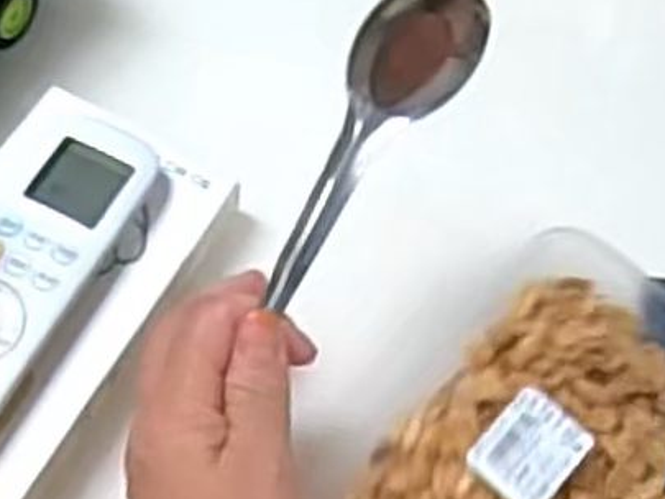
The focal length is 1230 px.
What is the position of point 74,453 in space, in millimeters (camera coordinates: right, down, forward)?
(-95, 75, 452)

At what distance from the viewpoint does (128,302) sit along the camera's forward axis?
18.29 inches

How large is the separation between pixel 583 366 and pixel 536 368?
1.8 cm

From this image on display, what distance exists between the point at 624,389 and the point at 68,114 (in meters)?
0.243

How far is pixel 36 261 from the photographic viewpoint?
1.468ft

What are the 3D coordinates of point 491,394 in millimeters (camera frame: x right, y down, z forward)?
(57, 52, 457)

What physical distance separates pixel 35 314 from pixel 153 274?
5.3cm

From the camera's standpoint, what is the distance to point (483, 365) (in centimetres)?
46.7

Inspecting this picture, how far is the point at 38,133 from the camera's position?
1.597ft

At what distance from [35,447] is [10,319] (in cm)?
4.6

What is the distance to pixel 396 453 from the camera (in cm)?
44.1

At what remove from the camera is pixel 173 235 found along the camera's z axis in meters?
0.482

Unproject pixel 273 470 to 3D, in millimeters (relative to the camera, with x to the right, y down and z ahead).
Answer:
(-18, 67, 379)

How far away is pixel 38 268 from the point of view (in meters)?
0.446

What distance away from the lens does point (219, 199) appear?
19.45 inches

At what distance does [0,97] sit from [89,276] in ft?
0.457

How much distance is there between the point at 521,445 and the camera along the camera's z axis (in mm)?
441
